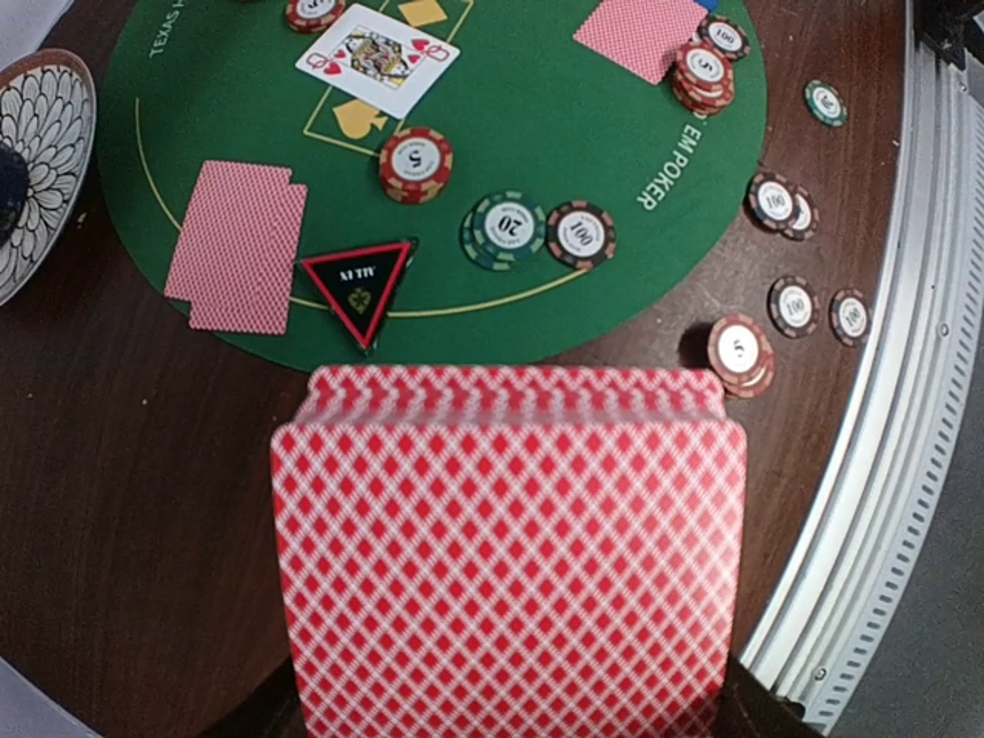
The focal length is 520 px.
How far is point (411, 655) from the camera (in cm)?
6.3
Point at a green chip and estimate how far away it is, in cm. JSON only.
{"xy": [511, 219], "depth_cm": 27.2}
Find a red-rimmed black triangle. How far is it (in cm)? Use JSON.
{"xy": [357, 280], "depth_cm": 26.1}
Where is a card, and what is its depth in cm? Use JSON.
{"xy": [371, 54], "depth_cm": 27.4}
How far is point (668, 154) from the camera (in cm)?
28.7
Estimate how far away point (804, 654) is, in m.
0.289
